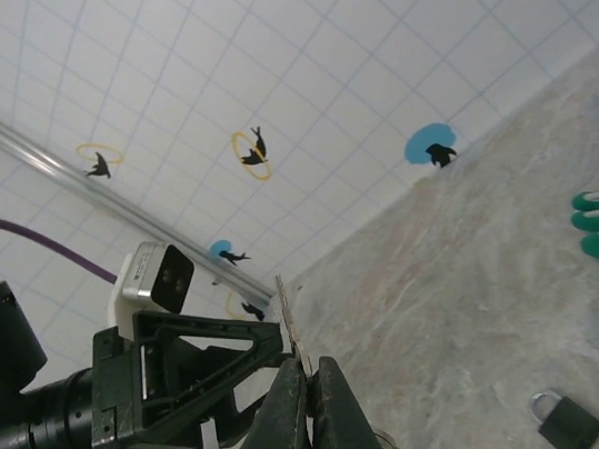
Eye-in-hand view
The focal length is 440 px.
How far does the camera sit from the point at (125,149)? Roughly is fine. Maybe 88 cm.
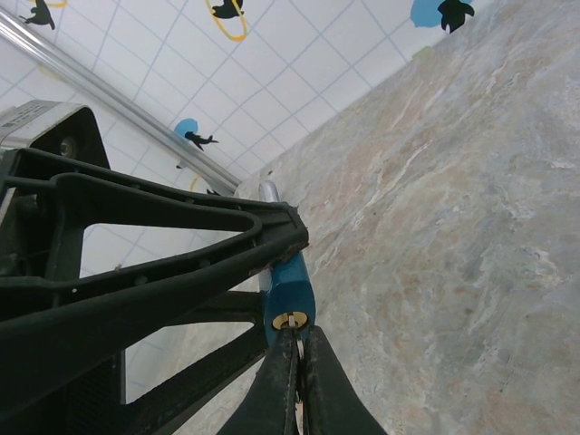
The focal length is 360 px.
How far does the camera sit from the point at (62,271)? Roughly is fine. Maybe 9 cm.
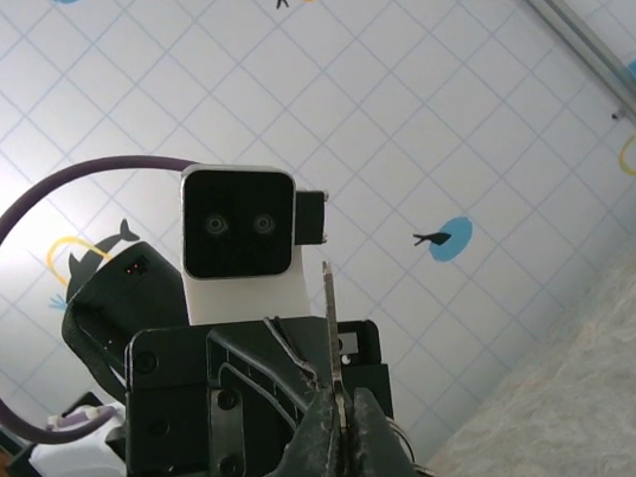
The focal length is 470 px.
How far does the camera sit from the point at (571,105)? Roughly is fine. Maybe 75 cm.
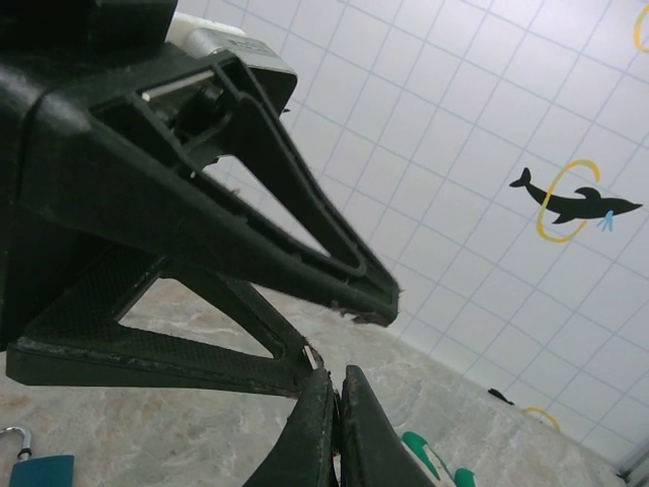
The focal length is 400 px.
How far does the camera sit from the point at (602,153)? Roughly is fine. Maybe 58 cm.
